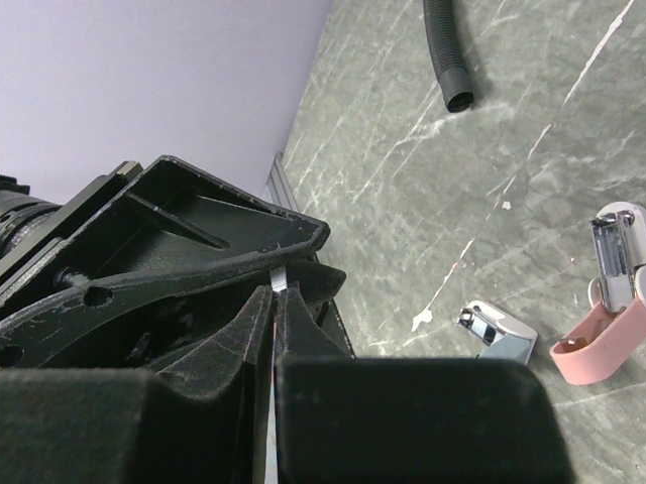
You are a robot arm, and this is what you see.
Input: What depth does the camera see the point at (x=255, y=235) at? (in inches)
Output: 6.2 in
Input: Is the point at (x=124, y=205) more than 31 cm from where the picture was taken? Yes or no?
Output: No
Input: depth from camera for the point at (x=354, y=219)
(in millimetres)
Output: 553 mm
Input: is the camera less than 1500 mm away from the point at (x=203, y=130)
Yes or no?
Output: Yes
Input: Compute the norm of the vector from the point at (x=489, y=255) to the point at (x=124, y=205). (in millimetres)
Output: 274 mm
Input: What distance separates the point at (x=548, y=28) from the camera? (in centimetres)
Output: 31.5 cm
